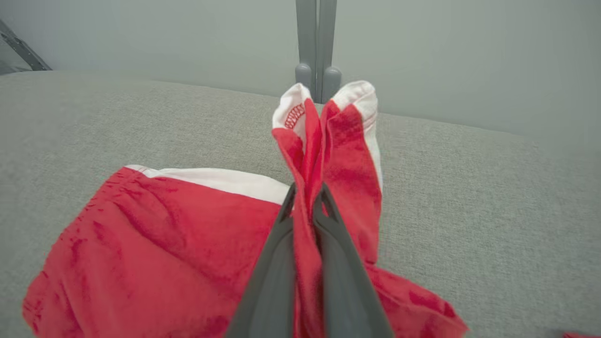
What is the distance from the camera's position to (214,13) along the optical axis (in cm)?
48.6

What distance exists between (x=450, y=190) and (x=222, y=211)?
7.81 inches

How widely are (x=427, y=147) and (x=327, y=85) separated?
0.368 metres

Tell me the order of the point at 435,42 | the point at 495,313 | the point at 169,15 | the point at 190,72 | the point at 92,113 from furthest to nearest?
the point at 190,72 → the point at 169,15 → the point at 435,42 → the point at 92,113 → the point at 495,313

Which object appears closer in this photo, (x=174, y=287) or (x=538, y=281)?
(x=174, y=287)

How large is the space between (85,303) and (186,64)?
638mm

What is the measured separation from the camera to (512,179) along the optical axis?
0.718 feet

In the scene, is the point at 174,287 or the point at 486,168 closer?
the point at 174,287

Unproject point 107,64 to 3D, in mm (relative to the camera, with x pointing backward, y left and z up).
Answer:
(-707, 607, 326)

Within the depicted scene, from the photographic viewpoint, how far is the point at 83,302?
0.127 m

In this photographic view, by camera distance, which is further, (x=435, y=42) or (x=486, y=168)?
(x=435, y=42)

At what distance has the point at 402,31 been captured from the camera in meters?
0.419

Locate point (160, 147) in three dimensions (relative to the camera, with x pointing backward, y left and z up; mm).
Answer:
(-242, 146, 21)

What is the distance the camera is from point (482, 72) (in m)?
0.436

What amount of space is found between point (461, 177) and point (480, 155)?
45 mm

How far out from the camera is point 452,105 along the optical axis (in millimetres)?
512

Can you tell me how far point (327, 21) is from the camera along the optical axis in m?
0.441

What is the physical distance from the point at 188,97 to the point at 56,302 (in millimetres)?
243

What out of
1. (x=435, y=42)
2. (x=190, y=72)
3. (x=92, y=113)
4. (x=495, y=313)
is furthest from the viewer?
(x=190, y=72)

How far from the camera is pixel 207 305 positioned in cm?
13.0

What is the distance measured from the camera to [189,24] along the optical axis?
0.522 metres

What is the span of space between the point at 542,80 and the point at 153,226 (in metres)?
0.644

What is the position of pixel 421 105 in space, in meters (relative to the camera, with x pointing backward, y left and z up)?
(-0.534, -0.281, 0.144)
